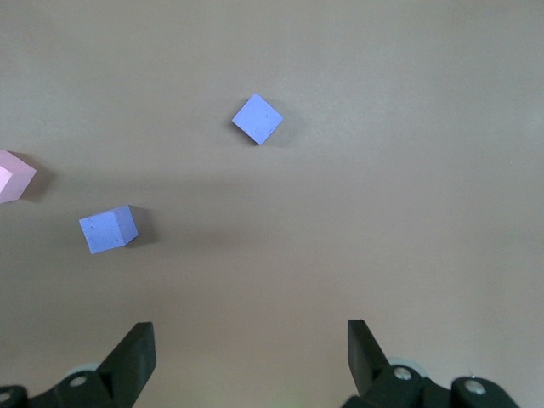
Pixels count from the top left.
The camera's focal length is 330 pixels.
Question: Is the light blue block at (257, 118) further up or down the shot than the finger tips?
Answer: Up.

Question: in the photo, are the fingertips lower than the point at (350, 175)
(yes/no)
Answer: Yes.

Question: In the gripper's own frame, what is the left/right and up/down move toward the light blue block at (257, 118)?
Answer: Left by 12 millimetres, then up by 156 millimetres.

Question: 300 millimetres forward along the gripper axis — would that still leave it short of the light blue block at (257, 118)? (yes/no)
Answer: Yes.

